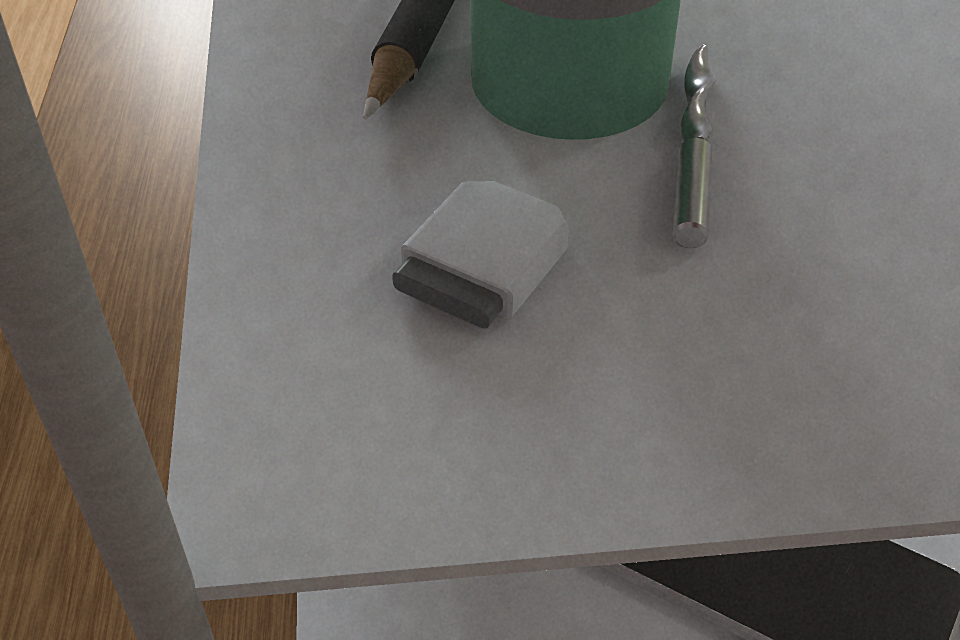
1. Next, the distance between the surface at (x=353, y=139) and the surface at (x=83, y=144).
The surface at (x=83, y=144) lies at a distance from the surface at (x=353, y=139) of about 44.4 centimeters.
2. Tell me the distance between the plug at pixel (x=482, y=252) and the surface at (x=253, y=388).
The estimated distance from the surface at (x=253, y=388) to the plug at pixel (x=482, y=252) is 6.5 centimeters.
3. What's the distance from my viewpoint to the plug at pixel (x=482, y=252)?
The depth of the plug at pixel (x=482, y=252) is 29.8 centimeters.
